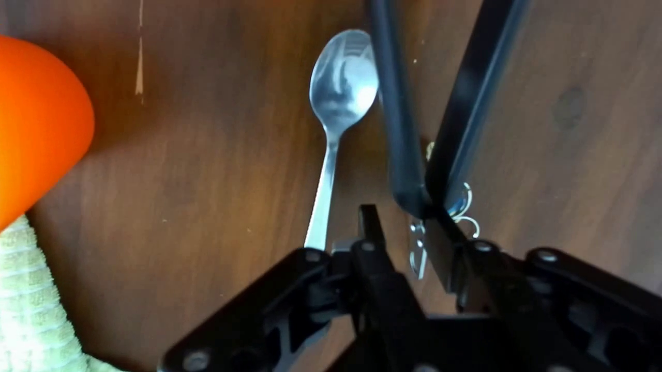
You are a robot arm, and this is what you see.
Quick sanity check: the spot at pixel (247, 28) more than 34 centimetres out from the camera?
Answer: no
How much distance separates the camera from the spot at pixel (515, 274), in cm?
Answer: 10.4 centimetres
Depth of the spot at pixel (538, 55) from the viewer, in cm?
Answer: 18.2 centimetres
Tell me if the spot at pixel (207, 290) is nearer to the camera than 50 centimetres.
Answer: yes
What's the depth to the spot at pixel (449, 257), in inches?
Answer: 5.3 inches
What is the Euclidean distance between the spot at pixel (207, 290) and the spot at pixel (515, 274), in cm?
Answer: 16.2 centimetres
